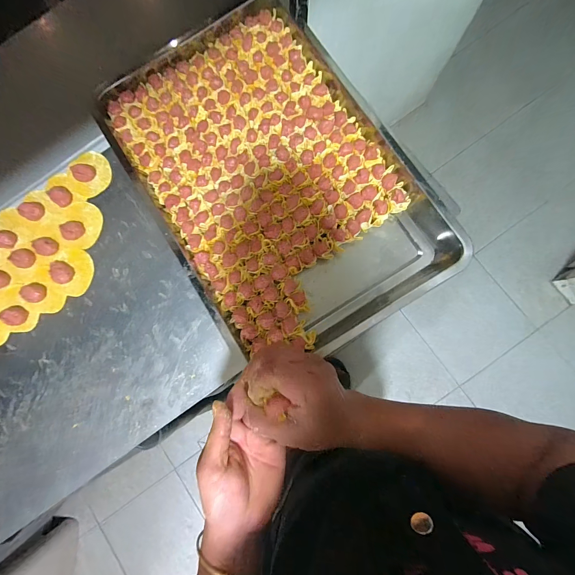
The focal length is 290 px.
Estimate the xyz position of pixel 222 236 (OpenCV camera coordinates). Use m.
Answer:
(-0.108, -0.082, 0.478)

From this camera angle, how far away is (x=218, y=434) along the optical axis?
28.2 centimetres

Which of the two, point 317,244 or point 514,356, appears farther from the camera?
point 514,356

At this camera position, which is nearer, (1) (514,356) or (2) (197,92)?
(2) (197,92)

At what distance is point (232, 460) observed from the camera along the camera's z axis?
0.284 meters

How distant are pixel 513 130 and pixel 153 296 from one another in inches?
63.44

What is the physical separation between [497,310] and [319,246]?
117.1 cm

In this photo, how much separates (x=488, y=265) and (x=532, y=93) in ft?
2.355

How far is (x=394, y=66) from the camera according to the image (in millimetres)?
1131

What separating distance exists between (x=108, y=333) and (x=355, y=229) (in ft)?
1.493

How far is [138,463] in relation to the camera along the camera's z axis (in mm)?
1277

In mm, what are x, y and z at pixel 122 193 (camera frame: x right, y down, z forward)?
(-304, -172, 526)

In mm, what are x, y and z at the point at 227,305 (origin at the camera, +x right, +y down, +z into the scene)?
(-96, 29, 460)

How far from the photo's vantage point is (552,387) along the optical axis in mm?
1228

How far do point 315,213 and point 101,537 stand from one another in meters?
1.605

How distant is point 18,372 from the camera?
1.582ft

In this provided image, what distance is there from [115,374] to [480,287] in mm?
1381

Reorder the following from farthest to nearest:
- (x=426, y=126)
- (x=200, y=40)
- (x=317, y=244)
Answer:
(x=426, y=126) > (x=200, y=40) > (x=317, y=244)

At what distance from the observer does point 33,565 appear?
101.7 centimetres

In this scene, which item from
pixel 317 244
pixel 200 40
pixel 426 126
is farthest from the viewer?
pixel 426 126

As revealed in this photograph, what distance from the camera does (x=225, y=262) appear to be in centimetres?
47.0

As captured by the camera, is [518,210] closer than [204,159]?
No

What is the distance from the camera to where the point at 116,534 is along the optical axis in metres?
1.211
